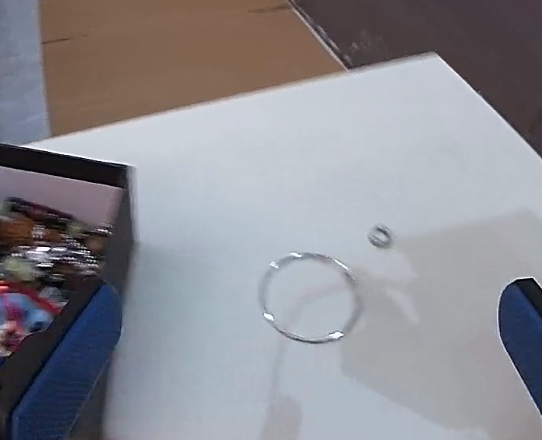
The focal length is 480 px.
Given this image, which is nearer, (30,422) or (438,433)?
(30,422)

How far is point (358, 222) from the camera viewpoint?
0.902ft

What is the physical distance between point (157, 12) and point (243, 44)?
25.6 centimetres

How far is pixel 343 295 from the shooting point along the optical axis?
246mm

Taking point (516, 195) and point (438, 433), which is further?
point (516, 195)

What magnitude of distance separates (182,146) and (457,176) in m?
0.183

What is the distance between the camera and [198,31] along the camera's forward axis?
1.088 m

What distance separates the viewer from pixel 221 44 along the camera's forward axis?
3.503 ft

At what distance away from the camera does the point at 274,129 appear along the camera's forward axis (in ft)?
1.010

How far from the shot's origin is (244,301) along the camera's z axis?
0.773ft

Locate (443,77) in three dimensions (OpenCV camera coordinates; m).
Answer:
(0.144, -0.117, 0.368)

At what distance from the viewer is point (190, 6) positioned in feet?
3.760

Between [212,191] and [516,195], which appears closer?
[212,191]

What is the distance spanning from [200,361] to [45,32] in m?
1.074

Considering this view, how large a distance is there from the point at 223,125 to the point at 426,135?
0.144 meters

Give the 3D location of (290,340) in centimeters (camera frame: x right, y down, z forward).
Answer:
(0.9, 5.9, 22.7)

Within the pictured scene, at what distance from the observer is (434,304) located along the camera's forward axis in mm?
249
